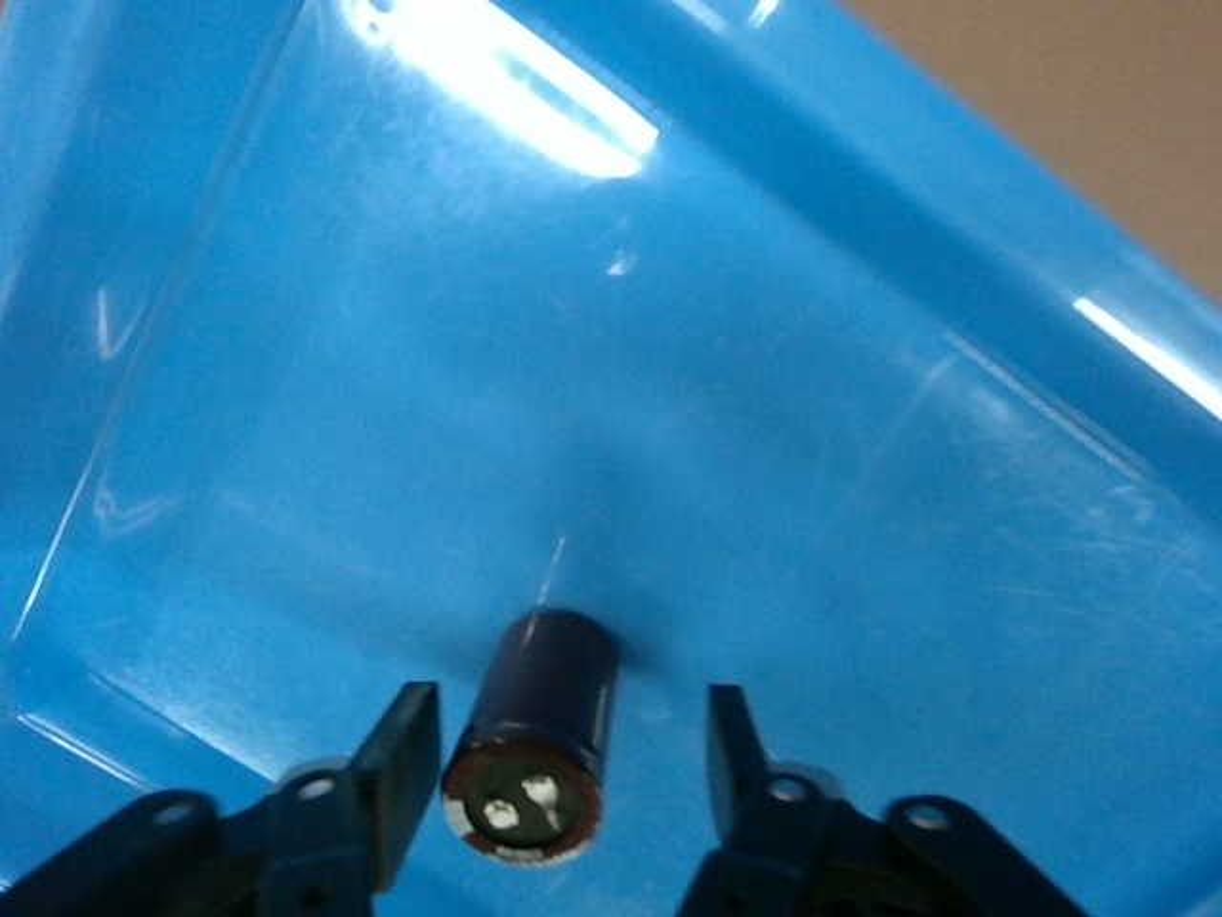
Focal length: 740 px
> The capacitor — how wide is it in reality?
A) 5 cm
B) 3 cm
B
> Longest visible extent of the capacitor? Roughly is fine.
5 cm
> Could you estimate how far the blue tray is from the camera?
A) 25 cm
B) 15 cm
B
